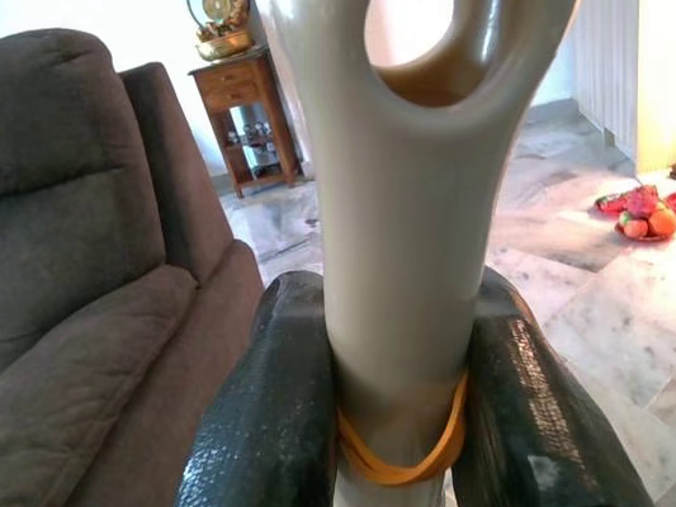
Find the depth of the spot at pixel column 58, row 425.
581 millimetres

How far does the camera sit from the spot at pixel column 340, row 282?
65 millimetres

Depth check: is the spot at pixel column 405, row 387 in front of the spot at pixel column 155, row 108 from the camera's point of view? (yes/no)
yes

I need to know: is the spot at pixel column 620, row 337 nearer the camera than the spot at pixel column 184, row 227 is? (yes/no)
no

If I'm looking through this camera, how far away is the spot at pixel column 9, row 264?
838 millimetres

